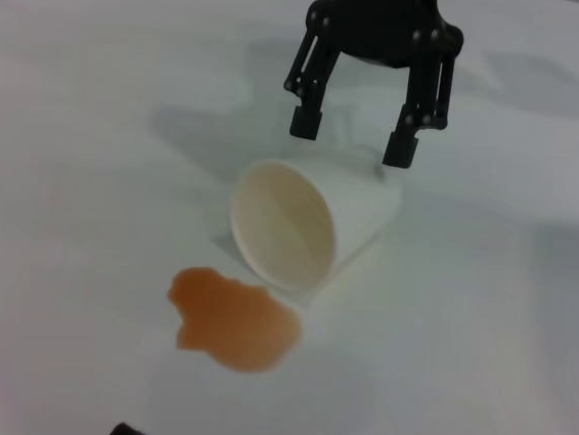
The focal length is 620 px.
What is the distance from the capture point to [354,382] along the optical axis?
297 mm

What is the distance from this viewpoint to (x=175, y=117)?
1.529 ft

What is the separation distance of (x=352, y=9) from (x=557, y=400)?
0.22 meters

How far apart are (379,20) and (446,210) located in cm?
14.4

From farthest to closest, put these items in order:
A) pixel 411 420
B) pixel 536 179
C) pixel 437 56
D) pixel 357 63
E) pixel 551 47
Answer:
pixel 551 47
pixel 357 63
pixel 536 179
pixel 437 56
pixel 411 420

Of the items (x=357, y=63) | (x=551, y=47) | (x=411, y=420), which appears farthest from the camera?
(x=551, y=47)

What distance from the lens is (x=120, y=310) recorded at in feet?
1.03

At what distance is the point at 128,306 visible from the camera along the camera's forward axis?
1.040 feet

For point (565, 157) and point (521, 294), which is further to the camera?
point (565, 157)

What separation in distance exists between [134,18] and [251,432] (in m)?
0.45

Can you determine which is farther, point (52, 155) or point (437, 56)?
point (52, 155)

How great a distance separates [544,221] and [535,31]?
36.2 centimetres

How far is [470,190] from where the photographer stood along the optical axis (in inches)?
17.21

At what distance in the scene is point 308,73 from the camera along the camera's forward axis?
1.226 feet

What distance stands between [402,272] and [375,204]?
0.148ft

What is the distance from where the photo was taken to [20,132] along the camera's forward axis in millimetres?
426

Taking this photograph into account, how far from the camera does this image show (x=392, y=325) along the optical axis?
0.33 metres

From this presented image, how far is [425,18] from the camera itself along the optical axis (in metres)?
0.31

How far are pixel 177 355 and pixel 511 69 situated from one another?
18.17 inches

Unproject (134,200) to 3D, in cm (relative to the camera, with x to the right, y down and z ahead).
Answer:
(-9.6, -1.1, 38.4)

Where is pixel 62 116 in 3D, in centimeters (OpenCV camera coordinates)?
(-16.2, -7.2, 44.9)

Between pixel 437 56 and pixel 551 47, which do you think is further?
pixel 551 47

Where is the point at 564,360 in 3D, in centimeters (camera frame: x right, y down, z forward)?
(14.1, 7.4, 32.4)
